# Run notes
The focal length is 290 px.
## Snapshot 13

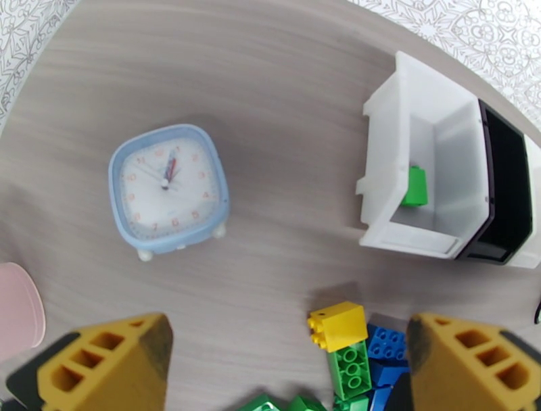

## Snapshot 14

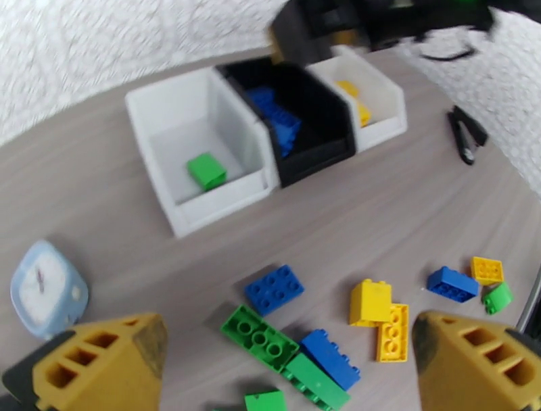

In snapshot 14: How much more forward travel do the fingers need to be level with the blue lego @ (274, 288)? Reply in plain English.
In the gripper's forward direction, the gap from the tips to the blue lego @ (274, 288) measures 12.5 cm.
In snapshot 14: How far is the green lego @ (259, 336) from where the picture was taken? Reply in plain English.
The camera is separated from the green lego @ (259, 336) by 22.5 cm.
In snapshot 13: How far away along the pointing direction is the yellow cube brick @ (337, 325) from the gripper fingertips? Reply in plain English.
The remaining forward travel before the fingers are even with the yellow cube brick @ (337, 325) is 8.1 cm.
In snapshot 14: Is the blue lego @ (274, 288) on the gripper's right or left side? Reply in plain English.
Horizontally, the blue lego @ (274, 288) is offset from the gripper to the left.
